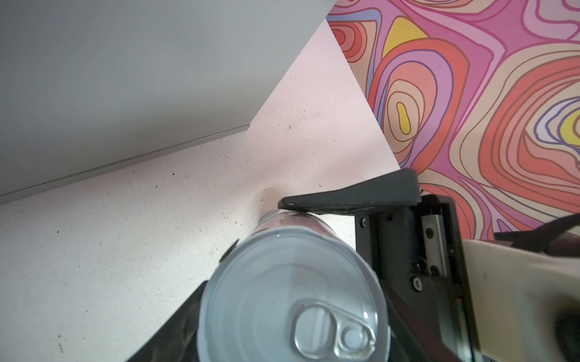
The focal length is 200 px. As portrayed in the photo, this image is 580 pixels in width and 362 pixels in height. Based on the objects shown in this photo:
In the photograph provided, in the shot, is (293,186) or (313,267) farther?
(293,186)

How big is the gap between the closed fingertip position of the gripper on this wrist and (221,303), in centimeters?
3.0

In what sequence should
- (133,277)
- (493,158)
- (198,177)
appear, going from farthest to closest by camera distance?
(493,158) → (198,177) → (133,277)

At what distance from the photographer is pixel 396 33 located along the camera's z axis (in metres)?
0.550

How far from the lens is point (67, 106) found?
0.142 metres

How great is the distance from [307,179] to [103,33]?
35.7cm

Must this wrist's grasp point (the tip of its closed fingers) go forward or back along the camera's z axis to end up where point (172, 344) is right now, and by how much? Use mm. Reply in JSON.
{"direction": "back", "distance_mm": 30}

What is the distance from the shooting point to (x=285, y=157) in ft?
1.359

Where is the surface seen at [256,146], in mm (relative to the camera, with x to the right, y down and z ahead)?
(-69, -55, 385)

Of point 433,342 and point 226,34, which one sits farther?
point 226,34

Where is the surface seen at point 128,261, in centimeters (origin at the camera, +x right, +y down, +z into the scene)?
(-20.6, 9.8, 25.4)

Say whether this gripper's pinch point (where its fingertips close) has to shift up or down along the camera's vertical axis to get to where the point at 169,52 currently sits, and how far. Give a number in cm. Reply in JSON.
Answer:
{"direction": "up", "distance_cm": 13.2}

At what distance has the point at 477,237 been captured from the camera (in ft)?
1.973

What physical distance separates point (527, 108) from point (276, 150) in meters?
0.541

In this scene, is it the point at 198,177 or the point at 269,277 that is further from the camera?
the point at 198,177

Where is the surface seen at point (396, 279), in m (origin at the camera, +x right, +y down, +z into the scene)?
(0.064, 0.059, 0.125)

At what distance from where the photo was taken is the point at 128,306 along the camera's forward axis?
0.801ft

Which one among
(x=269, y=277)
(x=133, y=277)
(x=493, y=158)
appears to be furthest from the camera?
(x=493, y=158)

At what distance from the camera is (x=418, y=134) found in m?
0.608

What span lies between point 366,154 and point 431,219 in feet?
1.511

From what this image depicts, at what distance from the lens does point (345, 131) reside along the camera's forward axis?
53.2 cm

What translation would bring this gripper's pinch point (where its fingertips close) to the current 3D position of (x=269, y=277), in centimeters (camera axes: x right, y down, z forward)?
(-0.9, -1.0, -0.7)

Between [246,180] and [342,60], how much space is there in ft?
1.529

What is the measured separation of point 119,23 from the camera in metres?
0.108

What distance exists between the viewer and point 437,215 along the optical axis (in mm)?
115

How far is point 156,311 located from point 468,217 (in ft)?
2.548

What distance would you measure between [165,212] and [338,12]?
715 millimetres
